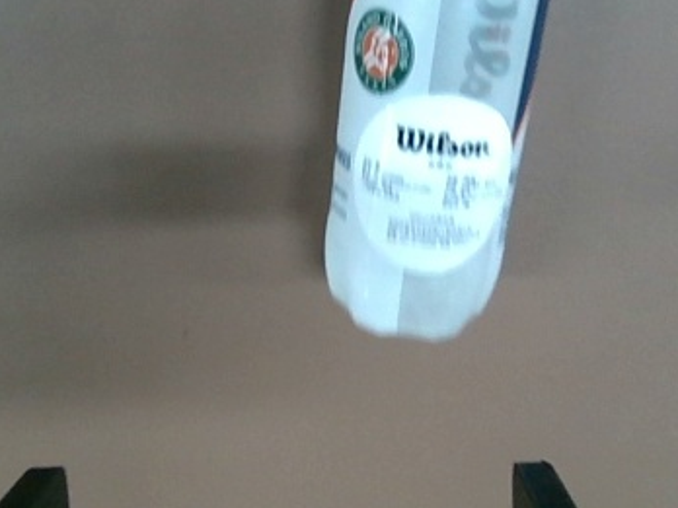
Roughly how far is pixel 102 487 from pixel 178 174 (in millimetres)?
202

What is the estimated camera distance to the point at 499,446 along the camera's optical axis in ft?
1.38

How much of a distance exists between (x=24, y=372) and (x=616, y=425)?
0.32 metres

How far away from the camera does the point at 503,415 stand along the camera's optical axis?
41.2cm

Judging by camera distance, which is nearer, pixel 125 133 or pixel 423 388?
pixel 125 133

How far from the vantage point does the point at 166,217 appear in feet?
1.18

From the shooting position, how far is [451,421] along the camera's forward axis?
0.41 metres

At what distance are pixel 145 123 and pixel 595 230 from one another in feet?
0.71

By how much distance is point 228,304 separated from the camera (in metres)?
0.38

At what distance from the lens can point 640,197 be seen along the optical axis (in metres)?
0.35

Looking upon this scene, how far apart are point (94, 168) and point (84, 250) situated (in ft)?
0.14

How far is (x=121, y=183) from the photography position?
13.91 inches

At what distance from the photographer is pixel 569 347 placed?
392 mm

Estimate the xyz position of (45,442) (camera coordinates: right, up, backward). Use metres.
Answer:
(-0.163, -0.104, -0.426)

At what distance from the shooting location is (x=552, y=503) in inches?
5.22

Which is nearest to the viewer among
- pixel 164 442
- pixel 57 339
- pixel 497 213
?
pixel 497 213

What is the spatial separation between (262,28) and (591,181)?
167 mm

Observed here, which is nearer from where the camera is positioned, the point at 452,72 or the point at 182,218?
the point at 452,72

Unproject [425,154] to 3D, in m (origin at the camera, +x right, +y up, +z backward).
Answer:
(0.031, 0.036, -0.271)

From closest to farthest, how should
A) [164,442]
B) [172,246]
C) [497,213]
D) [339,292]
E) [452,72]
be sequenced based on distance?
[452,72] → [497,213] → [339,292] → [172,246] → [164,442]

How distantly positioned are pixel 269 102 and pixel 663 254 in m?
0.20

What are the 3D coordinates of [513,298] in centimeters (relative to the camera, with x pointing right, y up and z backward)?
(8.7, -2.2, -37.9)

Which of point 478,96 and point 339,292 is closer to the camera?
point 478,96
